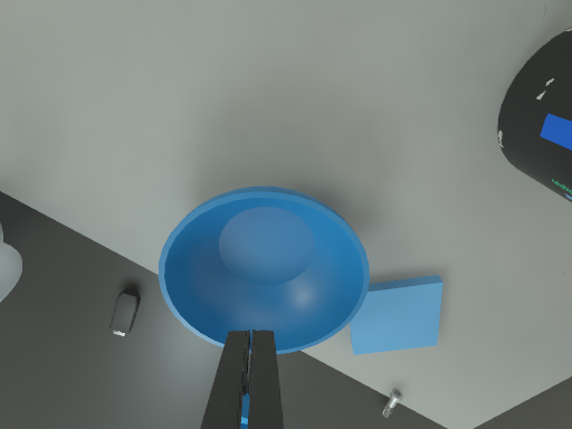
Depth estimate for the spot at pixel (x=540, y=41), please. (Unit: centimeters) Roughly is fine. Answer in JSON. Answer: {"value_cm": 15}
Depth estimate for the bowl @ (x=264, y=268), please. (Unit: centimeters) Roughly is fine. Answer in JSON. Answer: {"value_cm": 21}
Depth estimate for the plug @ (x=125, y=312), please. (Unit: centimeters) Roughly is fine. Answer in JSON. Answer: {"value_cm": 22}
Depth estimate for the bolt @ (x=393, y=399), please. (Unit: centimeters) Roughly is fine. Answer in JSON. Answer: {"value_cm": 27}
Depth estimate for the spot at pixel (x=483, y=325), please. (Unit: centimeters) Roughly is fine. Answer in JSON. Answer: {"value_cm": 24}
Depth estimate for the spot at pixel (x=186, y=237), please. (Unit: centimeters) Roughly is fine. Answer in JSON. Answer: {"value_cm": 18}
